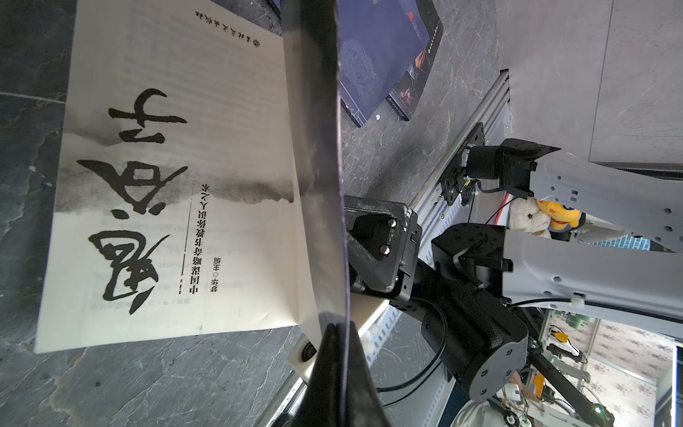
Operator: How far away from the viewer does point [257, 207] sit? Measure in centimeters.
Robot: 22.2 cm
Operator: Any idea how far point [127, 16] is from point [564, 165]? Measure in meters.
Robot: 0.499 m
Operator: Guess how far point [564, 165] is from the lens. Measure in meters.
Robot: 0.344 m
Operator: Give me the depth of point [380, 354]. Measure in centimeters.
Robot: 39.7 cm
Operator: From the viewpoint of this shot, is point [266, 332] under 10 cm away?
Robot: no
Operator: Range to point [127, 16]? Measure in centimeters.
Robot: 14.9 cm
